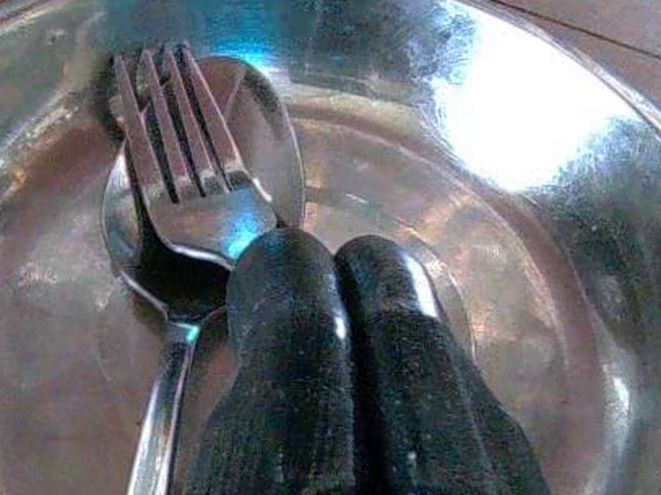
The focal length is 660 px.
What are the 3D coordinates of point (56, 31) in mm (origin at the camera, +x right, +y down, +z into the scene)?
(-60, -47, 138)

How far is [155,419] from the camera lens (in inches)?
4.61

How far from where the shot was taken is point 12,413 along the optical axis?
117 mm

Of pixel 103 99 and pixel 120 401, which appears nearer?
pixel 120 401

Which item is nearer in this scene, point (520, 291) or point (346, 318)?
point (346, 318)

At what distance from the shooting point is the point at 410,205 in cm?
15.7

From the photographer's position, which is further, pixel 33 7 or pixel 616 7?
pixel 616 7

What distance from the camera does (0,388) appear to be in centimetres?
11.9

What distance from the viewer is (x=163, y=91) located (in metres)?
0.135

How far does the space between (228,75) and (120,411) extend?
0.074m

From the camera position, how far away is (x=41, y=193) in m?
0.139

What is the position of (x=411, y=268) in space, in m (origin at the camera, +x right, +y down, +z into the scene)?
(0.011, 0.003, 0.091)

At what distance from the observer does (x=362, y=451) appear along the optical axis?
63mm

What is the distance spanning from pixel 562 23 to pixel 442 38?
0.063 meters

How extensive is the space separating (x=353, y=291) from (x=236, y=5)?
0.096 m

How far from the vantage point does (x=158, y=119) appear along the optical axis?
0.130 meters

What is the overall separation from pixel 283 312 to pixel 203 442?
18mm

